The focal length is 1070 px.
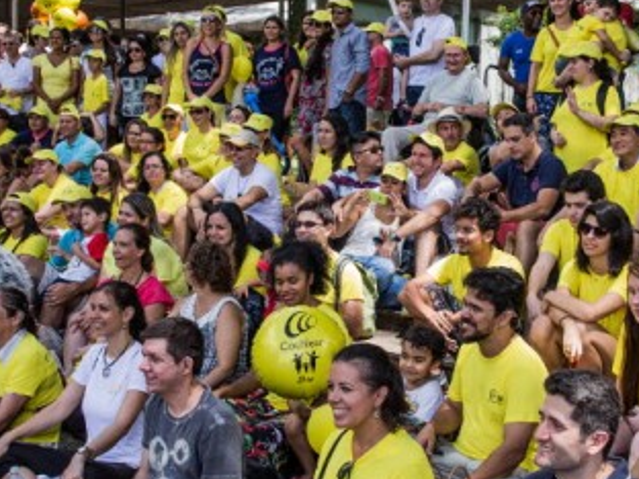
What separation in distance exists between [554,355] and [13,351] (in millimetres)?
2922

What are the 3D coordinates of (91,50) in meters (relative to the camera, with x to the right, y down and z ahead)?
(-2.48, -2.08, 12.09)

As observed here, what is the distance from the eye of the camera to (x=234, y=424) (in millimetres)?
4607

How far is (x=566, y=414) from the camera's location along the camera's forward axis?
3259 mm

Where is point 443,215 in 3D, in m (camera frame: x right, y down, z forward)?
(0.90, -0.17, 7.71)

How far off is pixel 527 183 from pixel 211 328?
291 centimetres

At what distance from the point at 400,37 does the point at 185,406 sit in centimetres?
687

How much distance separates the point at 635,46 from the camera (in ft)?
29.9

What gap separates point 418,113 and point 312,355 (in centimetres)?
493

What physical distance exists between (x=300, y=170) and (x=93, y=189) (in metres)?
2.58

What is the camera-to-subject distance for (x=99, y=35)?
505 inches

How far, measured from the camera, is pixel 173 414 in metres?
4.71

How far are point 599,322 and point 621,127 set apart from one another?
81.7 inches

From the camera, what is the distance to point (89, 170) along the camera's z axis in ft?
33.1

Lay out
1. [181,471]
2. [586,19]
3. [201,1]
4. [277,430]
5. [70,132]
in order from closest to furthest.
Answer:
1. [181,471]
2. [277,430]
3. [586,19]
4. [70,132]
5. [201,1]

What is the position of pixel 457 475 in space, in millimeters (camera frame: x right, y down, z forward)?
(624, 1066, 4784)

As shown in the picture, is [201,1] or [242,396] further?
[201,1]

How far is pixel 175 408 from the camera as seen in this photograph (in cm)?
470

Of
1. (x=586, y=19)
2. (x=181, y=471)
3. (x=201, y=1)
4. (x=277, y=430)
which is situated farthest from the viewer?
(x=201, y=1)

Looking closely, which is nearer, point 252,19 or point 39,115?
point 39,115

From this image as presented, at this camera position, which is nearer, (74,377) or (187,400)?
(187,400)

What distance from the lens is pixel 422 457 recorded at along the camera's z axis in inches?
157

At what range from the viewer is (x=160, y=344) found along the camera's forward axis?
15.0ft
